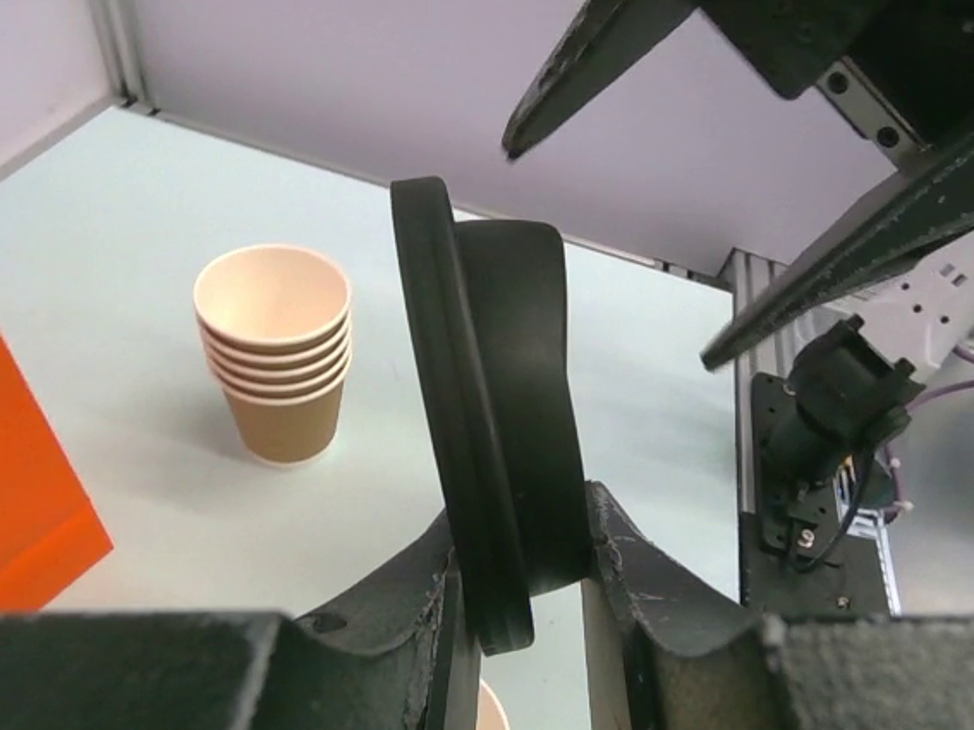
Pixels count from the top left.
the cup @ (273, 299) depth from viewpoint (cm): 43
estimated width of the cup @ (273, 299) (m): 0.09
